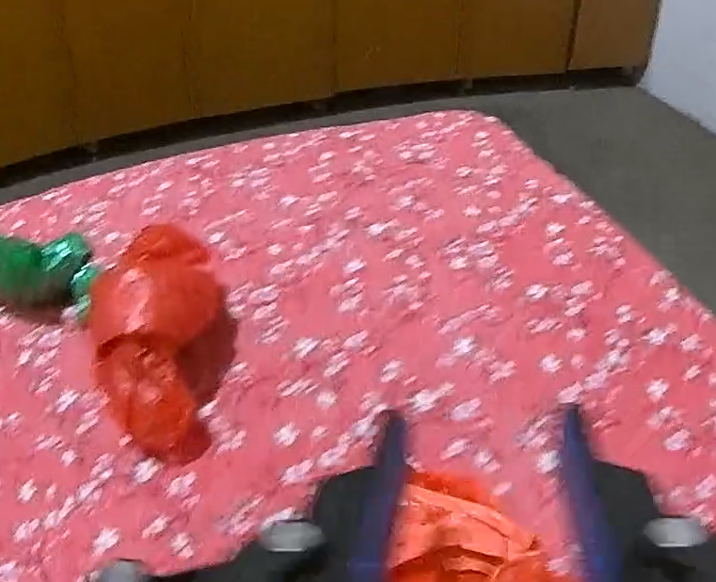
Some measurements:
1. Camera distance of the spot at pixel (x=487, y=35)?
around 164.6 cm
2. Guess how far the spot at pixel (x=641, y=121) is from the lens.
around 166.2 cm
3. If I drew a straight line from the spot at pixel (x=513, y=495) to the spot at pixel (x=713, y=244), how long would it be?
around 121.6 cm
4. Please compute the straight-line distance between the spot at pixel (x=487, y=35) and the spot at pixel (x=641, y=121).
around 57.5 cm
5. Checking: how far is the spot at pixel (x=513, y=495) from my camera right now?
around 21.8 cm
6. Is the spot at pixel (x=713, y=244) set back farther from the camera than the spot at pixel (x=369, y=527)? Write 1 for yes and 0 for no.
1
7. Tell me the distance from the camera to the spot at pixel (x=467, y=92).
around 180.3 cm
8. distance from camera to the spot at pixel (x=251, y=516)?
around 21.8 cm
